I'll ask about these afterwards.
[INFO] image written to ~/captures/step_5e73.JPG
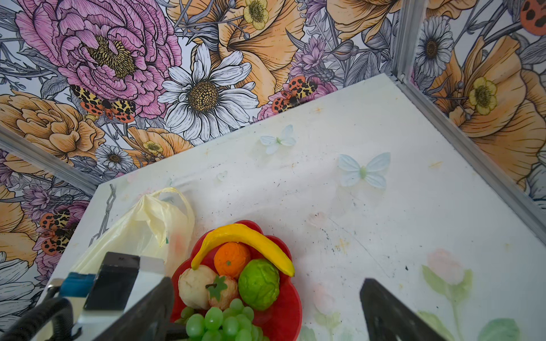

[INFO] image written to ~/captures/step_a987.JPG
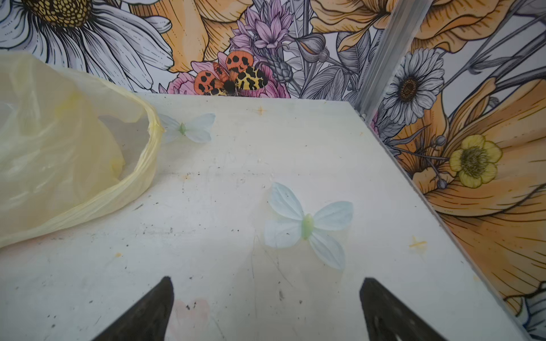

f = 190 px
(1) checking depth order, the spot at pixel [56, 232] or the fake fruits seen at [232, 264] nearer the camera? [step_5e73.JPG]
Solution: The fake fruits seen at [232, 264].
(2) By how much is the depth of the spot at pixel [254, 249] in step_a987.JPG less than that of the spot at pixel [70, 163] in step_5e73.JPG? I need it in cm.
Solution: 54.5 cm.
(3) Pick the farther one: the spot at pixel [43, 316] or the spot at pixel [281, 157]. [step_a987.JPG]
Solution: The spot at pixel [281, 157].
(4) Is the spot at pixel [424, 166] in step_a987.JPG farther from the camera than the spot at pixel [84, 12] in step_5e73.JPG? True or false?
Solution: False.
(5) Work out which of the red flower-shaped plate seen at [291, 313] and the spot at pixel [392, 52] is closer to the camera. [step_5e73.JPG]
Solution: The red flower-shaped plate seen at [291, 313].
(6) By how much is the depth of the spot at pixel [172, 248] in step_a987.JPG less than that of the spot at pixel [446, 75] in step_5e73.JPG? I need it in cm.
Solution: 24.2 cm.
